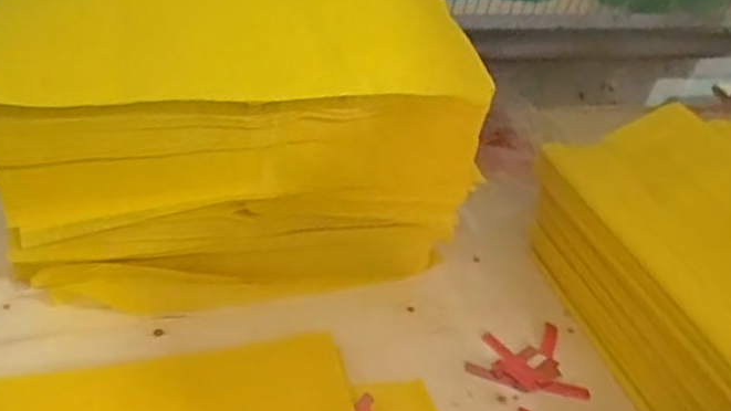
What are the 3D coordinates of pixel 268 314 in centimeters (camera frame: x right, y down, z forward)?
(-8.5, 9.4, 56.0)

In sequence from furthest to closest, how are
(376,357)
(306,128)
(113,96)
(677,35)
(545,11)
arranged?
1. (677,35)
2. (545,11)
3. (376,357)
4. (306,128)
5. (113,96)

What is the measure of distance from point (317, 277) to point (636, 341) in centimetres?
25.5

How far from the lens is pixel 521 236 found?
672mm

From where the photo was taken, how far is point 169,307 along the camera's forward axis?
21.36 inches

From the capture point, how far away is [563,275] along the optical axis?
62.0 cm

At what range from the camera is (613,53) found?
3.379ft

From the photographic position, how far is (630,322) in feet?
1.779

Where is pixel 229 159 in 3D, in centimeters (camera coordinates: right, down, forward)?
(-10.1, -3.3, 48.2)

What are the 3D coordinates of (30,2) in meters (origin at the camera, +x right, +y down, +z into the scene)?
(-0.259, -0.157, 0.493)

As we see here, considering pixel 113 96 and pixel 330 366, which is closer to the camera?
pixel 113 96

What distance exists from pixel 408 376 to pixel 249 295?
0.150 meters

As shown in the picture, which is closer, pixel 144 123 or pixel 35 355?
pixel 144 123

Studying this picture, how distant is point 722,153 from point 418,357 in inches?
11.73

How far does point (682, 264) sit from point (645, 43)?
23.48 inches

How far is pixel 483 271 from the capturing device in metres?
0.653

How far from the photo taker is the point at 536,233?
0.655 meters

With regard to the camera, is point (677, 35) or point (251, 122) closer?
point (251, 122)

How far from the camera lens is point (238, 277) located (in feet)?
1.882

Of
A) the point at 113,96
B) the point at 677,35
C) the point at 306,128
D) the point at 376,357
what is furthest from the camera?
the point at 677,35

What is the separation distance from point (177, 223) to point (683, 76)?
0.852 meters

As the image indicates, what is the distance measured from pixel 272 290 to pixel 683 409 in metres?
0.320

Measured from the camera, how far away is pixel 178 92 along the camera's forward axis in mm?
438
